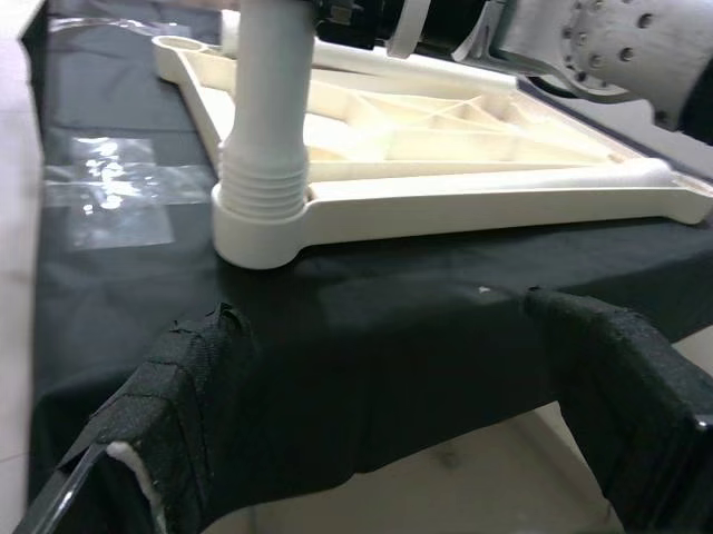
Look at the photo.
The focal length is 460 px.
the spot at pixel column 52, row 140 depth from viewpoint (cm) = 31
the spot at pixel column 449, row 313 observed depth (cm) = 26
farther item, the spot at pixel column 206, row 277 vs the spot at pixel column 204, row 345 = spot at pixel column 206, row 277
